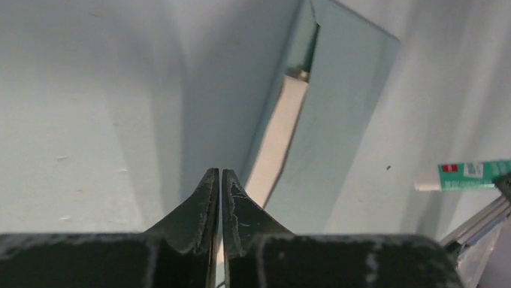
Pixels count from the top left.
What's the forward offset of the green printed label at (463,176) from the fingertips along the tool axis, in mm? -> 43 mm
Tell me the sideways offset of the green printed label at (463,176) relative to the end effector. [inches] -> 6.8 in right
